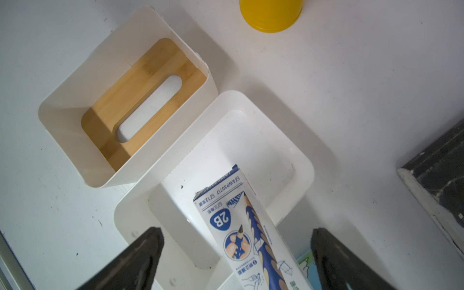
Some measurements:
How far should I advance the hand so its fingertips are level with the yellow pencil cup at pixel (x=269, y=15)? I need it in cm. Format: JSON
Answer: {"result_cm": 19}
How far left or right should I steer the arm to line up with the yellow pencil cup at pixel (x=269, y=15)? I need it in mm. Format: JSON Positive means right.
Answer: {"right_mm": 44}
